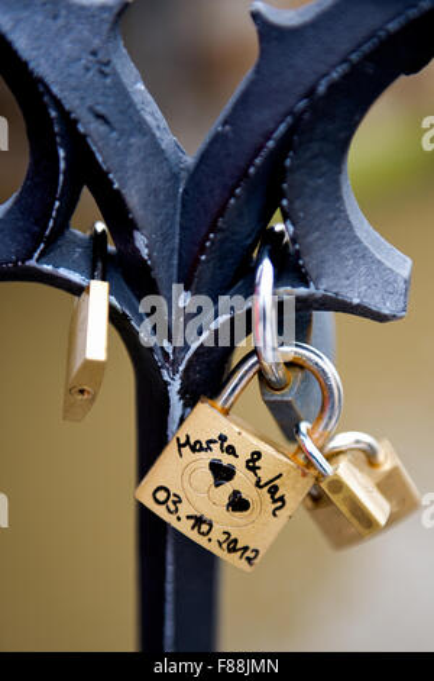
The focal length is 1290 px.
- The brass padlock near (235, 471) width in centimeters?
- about 3.9 cm
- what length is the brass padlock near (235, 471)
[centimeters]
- about 6.3 cm
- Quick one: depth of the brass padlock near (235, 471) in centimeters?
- about 36.5 cm
